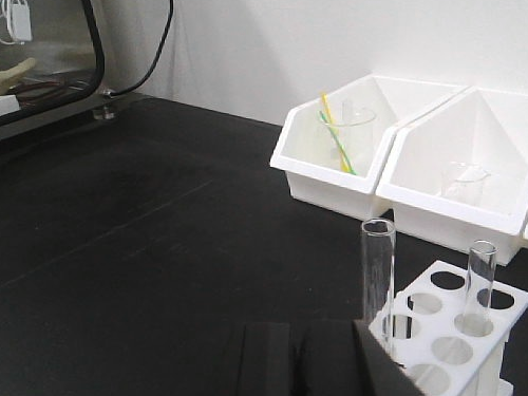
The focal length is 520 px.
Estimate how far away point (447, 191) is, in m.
0.651
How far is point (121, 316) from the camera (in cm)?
53.5
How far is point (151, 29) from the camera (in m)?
1.073
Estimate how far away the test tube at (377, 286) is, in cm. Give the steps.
True span ≈ 1.7 cm
Edges: (362, 286), (393, 286)
Apparent span = 393 − 362 = 31 px
Depth = focal length × true span / apparent span = 520 × 1.7 / 31 = 28.5 cm
